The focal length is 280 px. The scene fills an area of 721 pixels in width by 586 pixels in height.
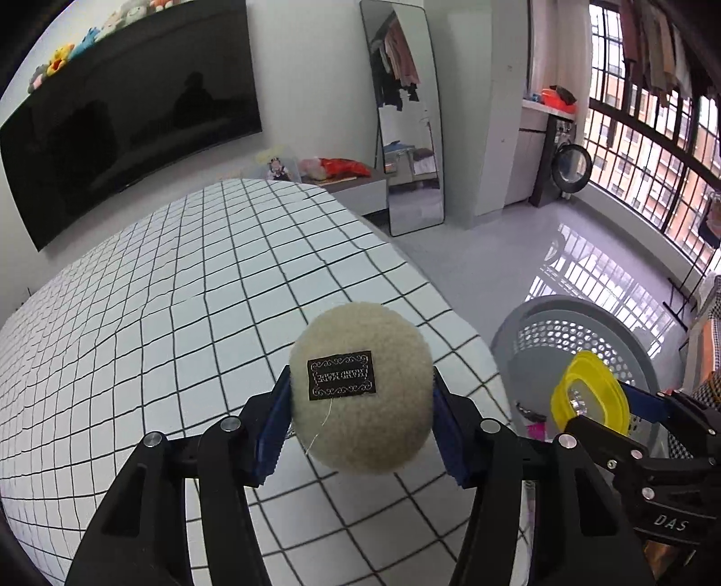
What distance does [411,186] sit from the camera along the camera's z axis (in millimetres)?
1534

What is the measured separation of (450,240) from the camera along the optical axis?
159.8cm

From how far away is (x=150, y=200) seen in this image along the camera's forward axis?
102.2 centimetres

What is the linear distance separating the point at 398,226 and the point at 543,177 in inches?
54.50

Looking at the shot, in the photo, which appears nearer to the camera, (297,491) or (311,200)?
(297,491)

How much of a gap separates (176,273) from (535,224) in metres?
2.19

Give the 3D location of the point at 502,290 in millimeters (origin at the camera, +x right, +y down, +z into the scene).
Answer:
(721, -16, 1279)

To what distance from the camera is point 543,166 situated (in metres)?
1.71

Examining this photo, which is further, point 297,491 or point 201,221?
point 201,221

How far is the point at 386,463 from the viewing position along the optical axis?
90 mm

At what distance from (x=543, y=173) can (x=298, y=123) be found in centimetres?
187.8

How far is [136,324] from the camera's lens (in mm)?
255

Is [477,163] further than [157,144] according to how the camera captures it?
Yes

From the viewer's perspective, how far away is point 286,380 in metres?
0.10

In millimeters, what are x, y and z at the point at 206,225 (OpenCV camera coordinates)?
(-261, -116, 409)

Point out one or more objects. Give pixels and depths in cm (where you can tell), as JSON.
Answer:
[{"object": "yellow lid", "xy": [589, 392], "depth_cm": 14.1}, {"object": "cream wool ball", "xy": [361, 388], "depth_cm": 9.2}, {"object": "grey perforated basket", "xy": [582, 325], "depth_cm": 29.8}, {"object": "dark TV", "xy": [122, 135]}, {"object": "tall mirror", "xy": [406, 117]}, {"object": "bed", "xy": [189, 288], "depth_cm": 29.5}]

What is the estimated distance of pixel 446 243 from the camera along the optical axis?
5.147ft

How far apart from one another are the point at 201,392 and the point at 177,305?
4.96 inches
